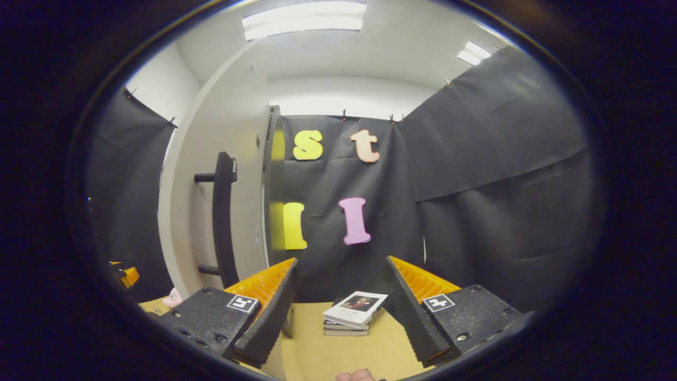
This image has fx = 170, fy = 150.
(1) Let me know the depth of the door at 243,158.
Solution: 28.5cm.
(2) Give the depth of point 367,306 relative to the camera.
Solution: 50.1cm.
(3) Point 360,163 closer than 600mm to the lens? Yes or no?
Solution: No.
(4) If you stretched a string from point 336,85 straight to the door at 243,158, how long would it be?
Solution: 140.3cm.
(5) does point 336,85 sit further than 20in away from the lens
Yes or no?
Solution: Yes.
